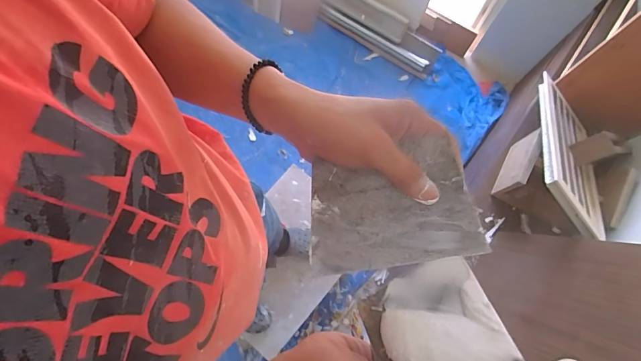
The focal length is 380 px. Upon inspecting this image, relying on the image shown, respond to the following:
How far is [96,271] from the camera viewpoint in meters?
0.241

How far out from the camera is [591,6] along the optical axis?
5.339ft

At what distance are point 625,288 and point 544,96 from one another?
66.8 cm

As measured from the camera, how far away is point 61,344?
0.725 feet

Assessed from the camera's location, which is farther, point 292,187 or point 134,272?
point 292,187

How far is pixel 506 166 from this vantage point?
126.2cm

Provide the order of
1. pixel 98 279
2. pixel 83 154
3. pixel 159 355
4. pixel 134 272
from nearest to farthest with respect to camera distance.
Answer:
pixel 83 154
pixel 98 279
pixel 134 272
pixel 159 355

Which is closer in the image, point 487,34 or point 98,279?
point 98,279

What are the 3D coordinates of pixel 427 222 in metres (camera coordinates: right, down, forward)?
(0.087, 0.034, 0.313)

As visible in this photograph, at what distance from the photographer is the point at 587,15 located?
1589 millimetres

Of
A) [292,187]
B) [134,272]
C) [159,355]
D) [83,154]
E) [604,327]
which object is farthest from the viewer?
[292,187]

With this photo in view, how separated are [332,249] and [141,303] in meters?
0.149

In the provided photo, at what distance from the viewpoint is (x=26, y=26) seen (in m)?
0.193

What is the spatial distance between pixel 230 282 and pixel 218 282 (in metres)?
0.023

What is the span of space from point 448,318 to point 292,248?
3.756 feet

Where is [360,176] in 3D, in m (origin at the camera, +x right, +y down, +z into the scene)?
(0.033, -0.004, 0.316)

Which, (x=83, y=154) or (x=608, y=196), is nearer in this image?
(x=83, y=154)

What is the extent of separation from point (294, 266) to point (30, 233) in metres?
1.276

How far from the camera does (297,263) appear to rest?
4.711 feet

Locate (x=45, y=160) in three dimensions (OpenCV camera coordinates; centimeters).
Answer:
(-14.2, -1.1, 19.8)

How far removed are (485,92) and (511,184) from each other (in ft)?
3.717

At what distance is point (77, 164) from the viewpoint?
213mm

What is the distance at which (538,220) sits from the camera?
131.1 cm
